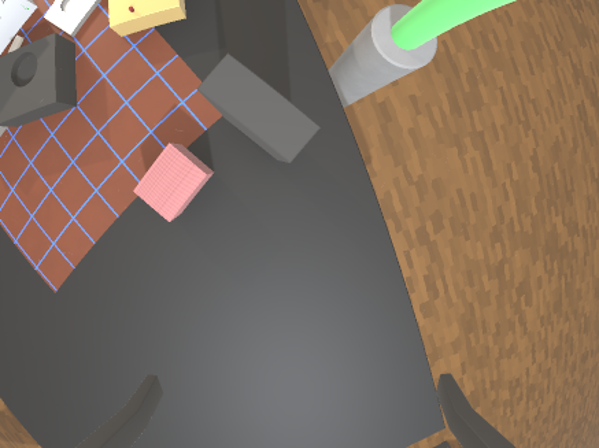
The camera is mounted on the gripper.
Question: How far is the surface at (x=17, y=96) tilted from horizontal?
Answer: 0°.

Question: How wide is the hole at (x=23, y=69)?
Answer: 0.04 meters.

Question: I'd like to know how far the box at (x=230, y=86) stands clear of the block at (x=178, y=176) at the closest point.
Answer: 0.06 meters.

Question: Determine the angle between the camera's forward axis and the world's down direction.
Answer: 13°.

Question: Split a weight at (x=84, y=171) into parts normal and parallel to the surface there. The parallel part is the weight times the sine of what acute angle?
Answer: 0°.

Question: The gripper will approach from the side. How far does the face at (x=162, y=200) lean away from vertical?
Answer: 90°.

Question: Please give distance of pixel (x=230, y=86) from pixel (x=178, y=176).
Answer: 0.17 meters.

